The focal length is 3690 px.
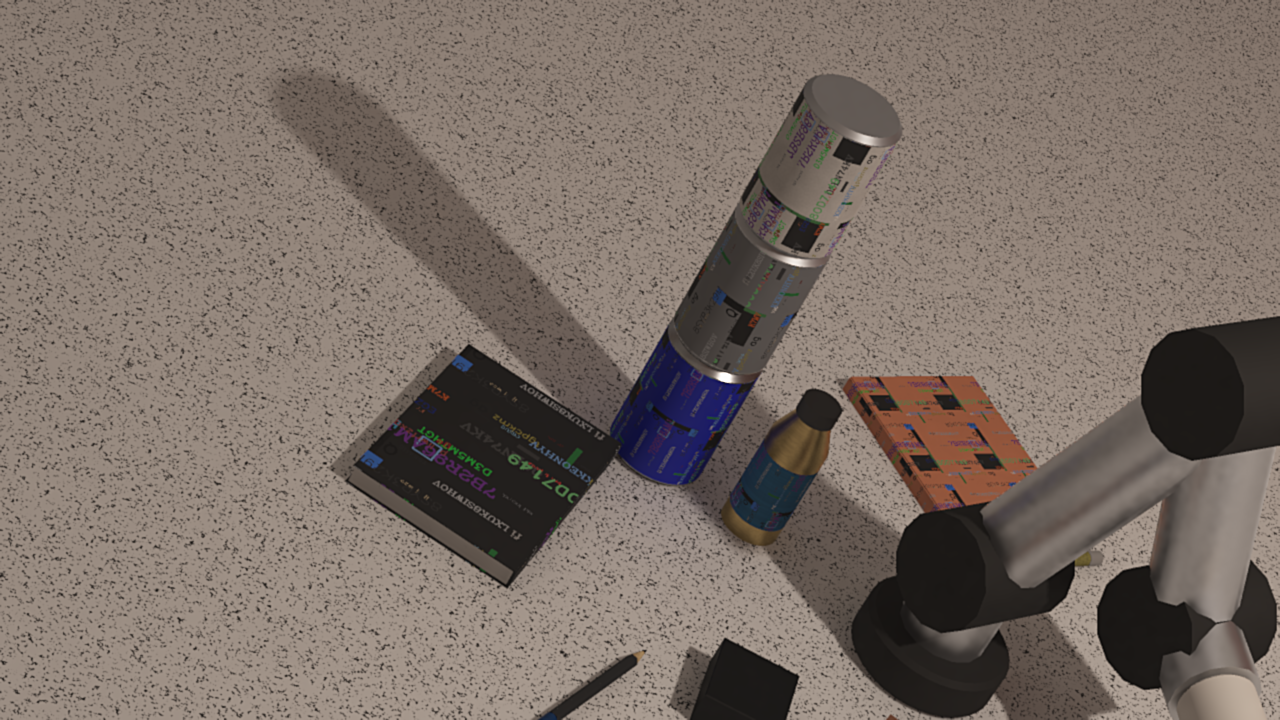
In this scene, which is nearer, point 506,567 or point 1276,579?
point 506,567

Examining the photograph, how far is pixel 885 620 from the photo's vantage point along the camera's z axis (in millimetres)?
2571

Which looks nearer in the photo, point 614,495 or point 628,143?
point 614,495

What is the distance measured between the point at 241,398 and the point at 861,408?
1.754 ft

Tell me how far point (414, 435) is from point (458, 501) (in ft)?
0.21

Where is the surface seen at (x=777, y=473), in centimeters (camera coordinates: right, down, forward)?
(9.7, 8.0, 259.5)

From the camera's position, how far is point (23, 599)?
227.0 centimetres

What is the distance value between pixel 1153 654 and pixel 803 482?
0.28m

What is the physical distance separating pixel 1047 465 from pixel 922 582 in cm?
12.9

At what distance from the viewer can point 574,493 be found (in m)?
2.56

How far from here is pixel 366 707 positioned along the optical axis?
2.33 m

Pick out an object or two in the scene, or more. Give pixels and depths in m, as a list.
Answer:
- can (677, 413): 2.597 m

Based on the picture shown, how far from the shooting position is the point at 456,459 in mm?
2532

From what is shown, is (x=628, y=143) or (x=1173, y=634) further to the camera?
(x=628, y=143)

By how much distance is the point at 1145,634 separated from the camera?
2512mm

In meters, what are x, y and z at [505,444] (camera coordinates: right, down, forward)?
(-0.094, 0.059, 2.569)

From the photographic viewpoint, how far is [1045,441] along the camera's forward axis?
9.506 feet

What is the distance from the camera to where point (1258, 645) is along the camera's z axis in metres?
2.54
